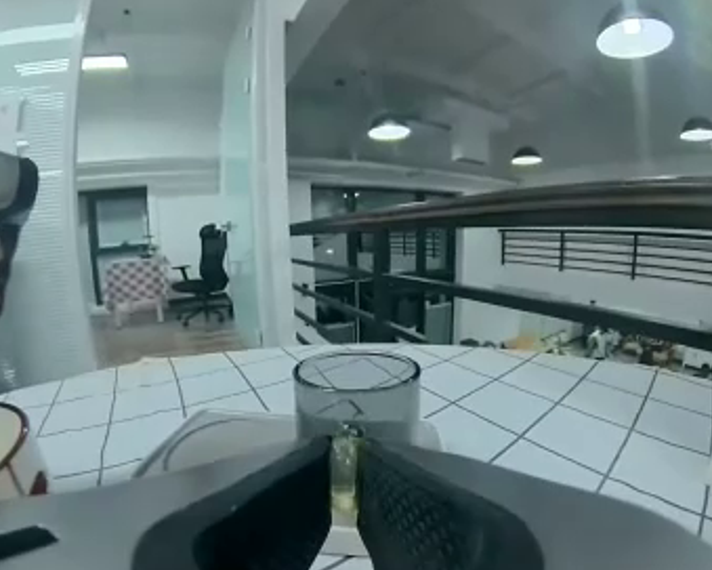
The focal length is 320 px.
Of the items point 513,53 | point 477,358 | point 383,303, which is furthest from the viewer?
point 513,53

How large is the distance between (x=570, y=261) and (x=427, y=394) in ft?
21.314

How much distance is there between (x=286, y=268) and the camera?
1.652 m

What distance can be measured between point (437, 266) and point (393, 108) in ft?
10.720

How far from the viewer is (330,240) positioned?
19.073 ft

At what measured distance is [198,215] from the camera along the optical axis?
4.196m

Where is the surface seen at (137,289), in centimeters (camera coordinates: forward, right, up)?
(315.5, -246.1, -4.3)

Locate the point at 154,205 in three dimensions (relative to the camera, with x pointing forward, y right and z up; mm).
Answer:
(3892, -2790, 1116)

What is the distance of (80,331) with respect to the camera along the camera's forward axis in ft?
4.002

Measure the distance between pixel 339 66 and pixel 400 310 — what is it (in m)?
4.253

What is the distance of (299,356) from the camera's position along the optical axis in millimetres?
379

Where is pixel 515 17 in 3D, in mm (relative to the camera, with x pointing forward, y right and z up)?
(2488, 1639, 2725)

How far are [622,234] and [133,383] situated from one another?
627.4 cm

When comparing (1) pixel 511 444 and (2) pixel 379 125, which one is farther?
(2) pixel 379 125

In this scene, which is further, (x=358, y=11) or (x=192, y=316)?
(x=192, y=316)

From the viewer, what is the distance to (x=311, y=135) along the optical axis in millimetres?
4735

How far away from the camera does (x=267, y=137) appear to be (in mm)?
1512

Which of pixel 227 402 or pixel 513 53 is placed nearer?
pixel 227 402

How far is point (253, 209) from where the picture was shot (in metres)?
1.599

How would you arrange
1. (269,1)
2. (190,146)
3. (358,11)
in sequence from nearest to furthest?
1. (269,1)
2. (358,11)
3. (190,146)

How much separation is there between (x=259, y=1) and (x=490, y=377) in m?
2.093

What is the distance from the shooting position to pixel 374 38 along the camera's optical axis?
3.059m

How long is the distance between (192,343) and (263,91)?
8.089 feet
